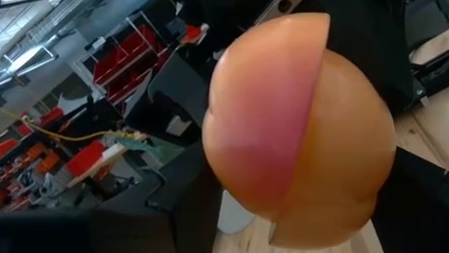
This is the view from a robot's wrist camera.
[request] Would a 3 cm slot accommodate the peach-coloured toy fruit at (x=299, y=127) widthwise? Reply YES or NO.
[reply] NO
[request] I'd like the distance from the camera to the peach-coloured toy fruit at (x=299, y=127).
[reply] 7.2 cm
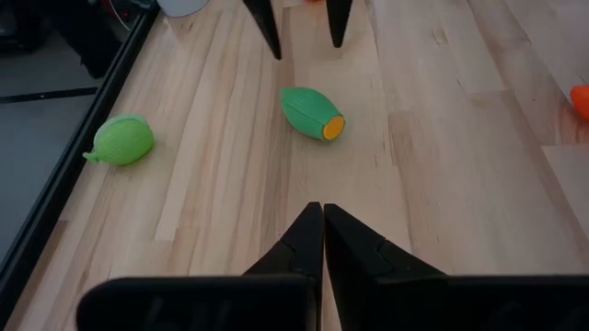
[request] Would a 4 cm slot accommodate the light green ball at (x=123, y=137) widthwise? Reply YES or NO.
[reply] NO
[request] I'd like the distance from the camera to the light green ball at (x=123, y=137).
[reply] 34.9 cm
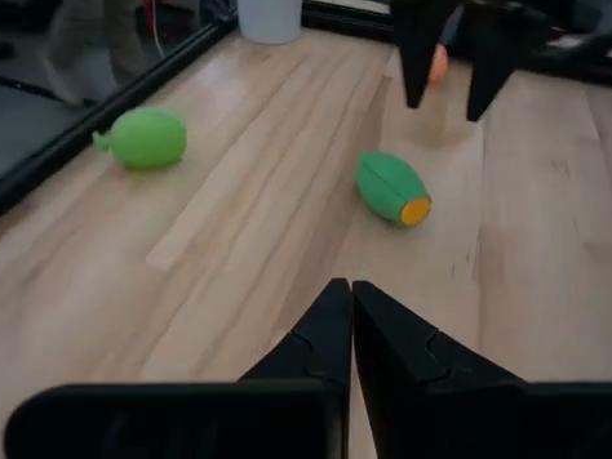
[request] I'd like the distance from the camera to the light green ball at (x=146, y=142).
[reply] 38.0 cm
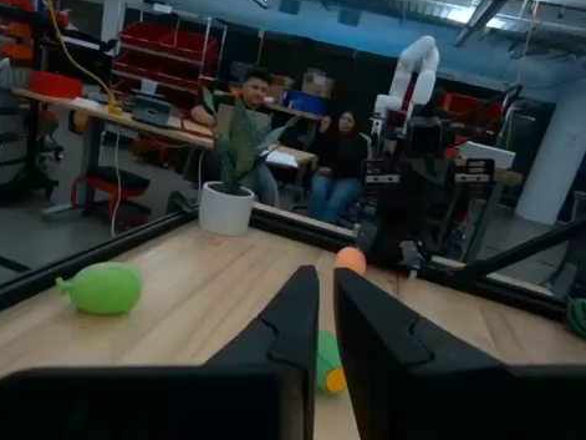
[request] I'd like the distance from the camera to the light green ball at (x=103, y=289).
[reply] 40.8 cm
